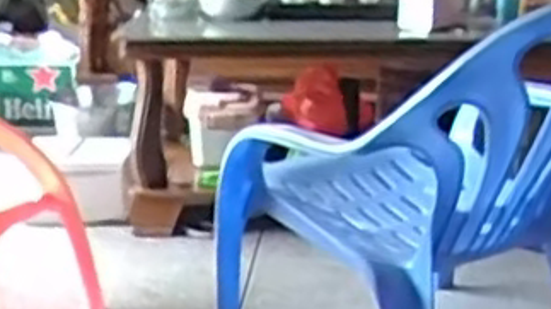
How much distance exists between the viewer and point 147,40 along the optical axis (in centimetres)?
242.0

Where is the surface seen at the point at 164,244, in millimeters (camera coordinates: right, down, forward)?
(-267, 218, 2474)

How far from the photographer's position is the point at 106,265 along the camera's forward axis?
2509 mm

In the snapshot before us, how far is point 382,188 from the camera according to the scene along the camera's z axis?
192.9 centimetres

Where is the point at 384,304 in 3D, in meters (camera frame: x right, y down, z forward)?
(0.171, 0.235, 1.605)

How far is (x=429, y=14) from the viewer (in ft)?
7.770

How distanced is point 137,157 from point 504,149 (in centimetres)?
114.2

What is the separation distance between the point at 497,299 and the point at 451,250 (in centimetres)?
54.2

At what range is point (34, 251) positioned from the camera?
6.461 feet

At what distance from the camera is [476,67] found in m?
1.374

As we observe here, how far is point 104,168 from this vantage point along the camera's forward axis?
8.115 ft

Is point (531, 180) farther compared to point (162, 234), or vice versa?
point (162, 234)

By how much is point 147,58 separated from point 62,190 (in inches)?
23.56

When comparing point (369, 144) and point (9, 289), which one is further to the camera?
point (9, 289)

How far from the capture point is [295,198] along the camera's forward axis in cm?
178.7

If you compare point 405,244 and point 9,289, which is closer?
point 405,244

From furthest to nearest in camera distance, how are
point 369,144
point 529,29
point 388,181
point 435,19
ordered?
point 435,19, point 388,181, point 369,144, point 529,29

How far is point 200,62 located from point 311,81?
1.019ft

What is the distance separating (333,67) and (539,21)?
133.7 cm

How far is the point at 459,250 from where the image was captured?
1697 mm

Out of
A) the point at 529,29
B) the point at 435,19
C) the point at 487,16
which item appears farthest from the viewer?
the point at 487,16

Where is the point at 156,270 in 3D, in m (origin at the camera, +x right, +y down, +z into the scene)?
(-0.291, 0.283, 2.503)

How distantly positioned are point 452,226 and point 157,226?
1006mm
